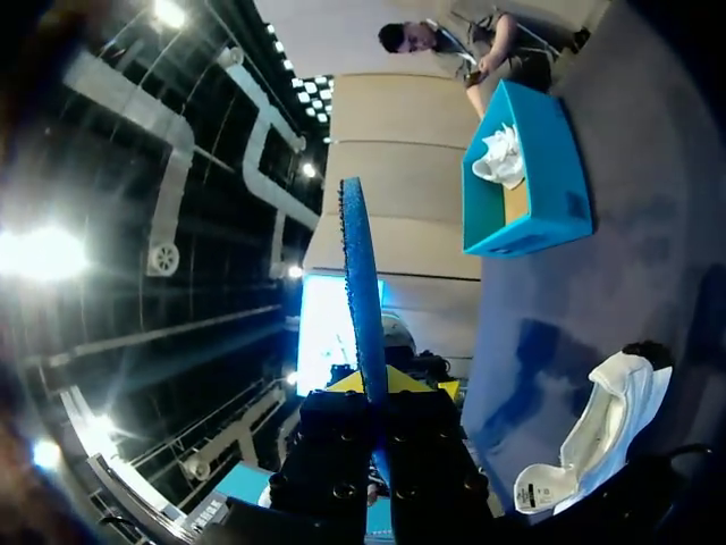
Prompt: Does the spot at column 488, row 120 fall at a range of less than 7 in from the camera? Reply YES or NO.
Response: NO

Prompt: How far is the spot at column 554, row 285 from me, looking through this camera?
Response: about 39.0 cm

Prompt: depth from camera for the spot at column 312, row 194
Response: about 516.8 cm

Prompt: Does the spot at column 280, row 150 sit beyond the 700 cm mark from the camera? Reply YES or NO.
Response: NO

